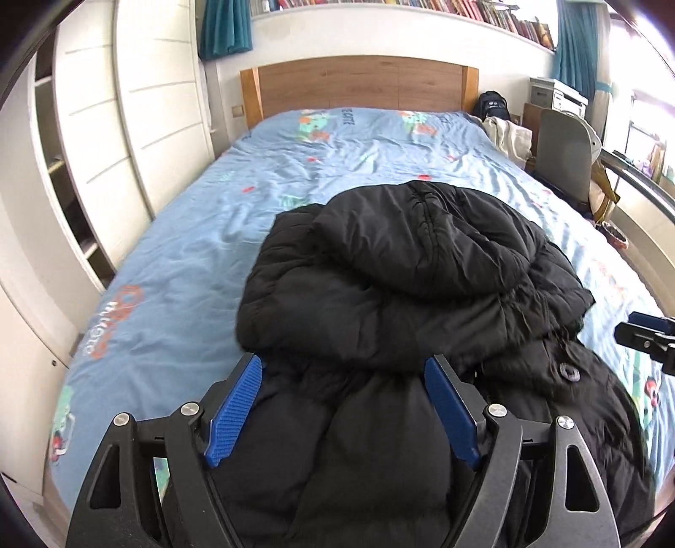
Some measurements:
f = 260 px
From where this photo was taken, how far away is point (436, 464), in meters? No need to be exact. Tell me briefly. Close to 0.17m.
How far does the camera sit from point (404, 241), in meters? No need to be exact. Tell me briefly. Close to 0.28m.
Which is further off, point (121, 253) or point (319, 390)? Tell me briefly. point (121, 253)
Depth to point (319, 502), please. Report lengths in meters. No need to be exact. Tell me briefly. Close to 0.16m.
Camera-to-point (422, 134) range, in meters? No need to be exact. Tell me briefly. Around 1.12m.
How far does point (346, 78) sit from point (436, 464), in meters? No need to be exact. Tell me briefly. Approximately 1.97m.
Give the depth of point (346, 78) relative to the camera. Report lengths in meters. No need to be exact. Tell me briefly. 1.35m from the camera.
